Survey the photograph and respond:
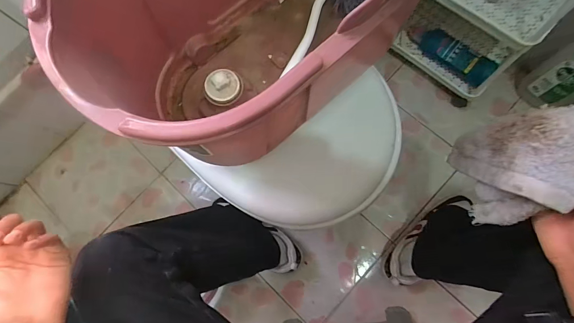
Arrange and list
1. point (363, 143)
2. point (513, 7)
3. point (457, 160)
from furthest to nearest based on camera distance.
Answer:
point (513, 7) > point (363, 143) > point (457, 160)

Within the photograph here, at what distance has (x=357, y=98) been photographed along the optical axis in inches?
20.73

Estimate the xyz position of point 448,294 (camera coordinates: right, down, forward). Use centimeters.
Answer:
(40.0, 32.8, 80.4)

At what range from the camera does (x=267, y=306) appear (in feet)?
2.746

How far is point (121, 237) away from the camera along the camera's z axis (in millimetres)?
441

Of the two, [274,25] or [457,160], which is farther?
[274,25]

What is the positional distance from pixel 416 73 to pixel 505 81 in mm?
216

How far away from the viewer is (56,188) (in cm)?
95.1

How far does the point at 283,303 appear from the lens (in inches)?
32.93

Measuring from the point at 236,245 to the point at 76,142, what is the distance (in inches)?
23.29

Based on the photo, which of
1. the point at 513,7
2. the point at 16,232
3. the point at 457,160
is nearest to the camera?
the point at 16,232

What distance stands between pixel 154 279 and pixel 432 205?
0.686m

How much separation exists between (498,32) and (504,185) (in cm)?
44.1

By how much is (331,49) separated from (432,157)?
0.712m

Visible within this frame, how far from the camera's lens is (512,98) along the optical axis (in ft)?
2.733

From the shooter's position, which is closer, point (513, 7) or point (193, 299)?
point (193, 299)

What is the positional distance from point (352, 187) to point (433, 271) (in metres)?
0.379

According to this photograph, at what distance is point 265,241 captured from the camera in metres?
0.773

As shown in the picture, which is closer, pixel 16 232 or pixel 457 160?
pixel 16 232

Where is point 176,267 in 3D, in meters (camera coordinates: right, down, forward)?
(-0.162, 0.156, 0.477)

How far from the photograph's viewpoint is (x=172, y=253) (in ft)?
1.593

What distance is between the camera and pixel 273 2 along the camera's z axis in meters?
0.531

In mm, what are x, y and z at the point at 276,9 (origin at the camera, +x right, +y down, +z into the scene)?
(-17, -248, 530)
